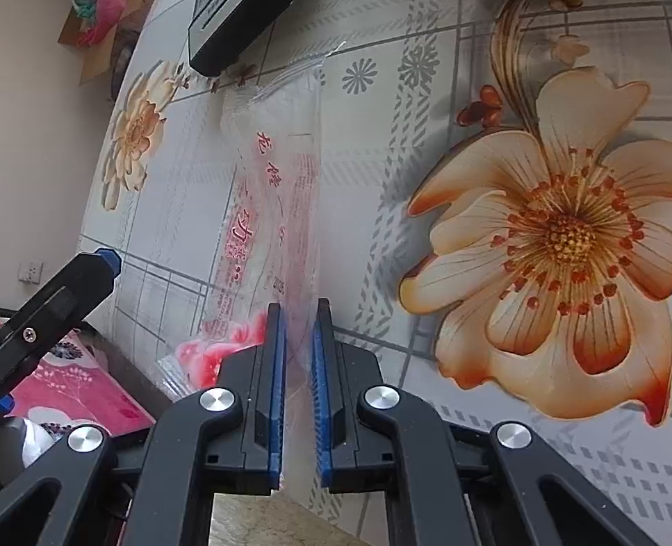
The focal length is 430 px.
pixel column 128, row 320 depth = 23.1 cm
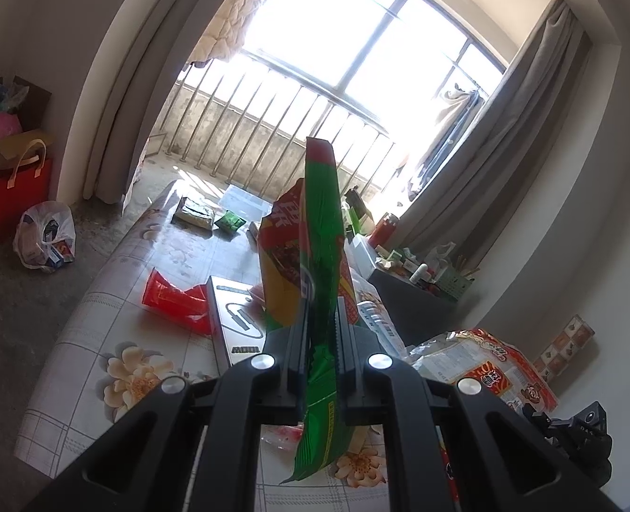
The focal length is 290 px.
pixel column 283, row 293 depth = 14.2 cm
